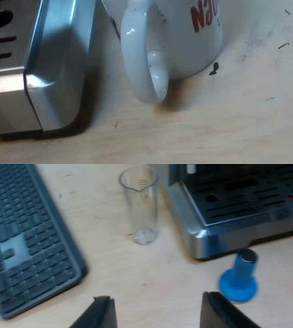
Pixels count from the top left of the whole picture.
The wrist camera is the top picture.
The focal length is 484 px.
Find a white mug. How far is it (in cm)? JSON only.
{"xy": [156, 0], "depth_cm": 30.8}
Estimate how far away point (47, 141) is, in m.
0.364
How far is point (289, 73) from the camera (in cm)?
35.8
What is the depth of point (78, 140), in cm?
35.9
